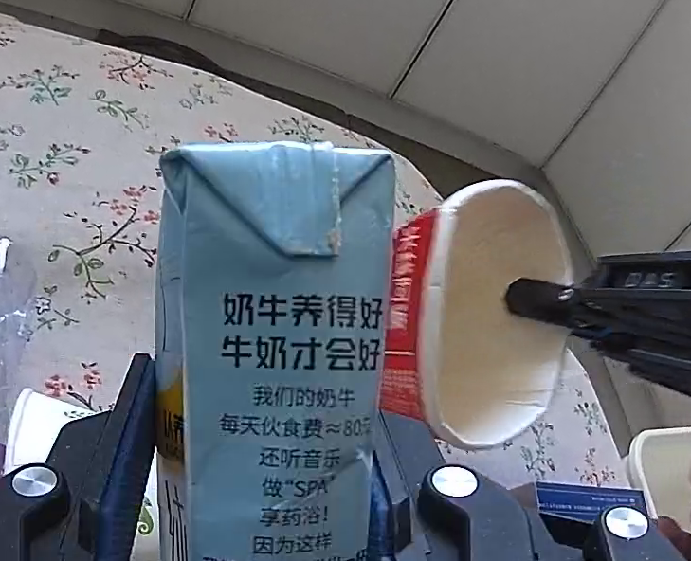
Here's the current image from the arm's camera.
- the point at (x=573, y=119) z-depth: 116.6 centimetres
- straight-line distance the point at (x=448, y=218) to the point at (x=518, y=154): 110.4 centimetres
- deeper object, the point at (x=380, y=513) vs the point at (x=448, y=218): the point at (x=448, y=218)
